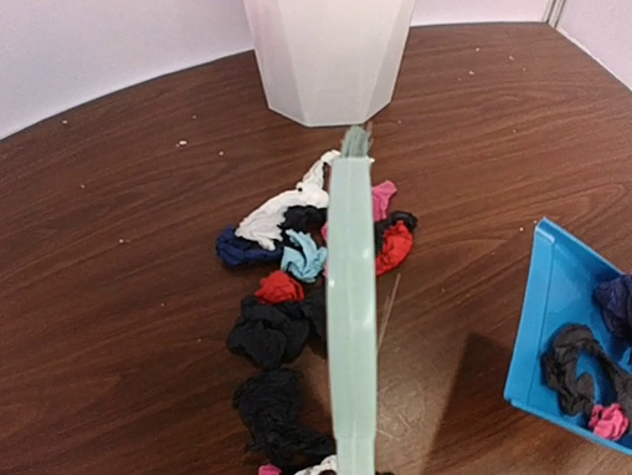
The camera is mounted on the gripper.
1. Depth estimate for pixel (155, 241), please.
38.2cm
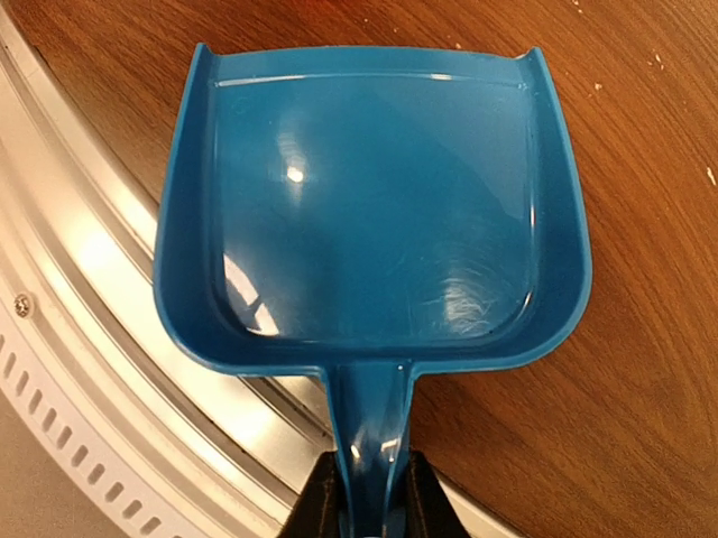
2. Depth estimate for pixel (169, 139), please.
12.2cm
